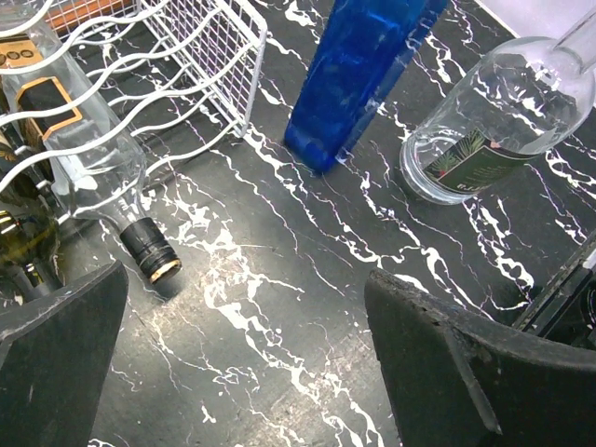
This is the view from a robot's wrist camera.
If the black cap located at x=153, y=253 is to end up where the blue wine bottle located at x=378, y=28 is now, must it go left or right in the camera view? right
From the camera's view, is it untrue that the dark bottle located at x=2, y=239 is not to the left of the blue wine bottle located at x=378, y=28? yes
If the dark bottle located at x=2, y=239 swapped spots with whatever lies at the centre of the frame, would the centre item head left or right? left
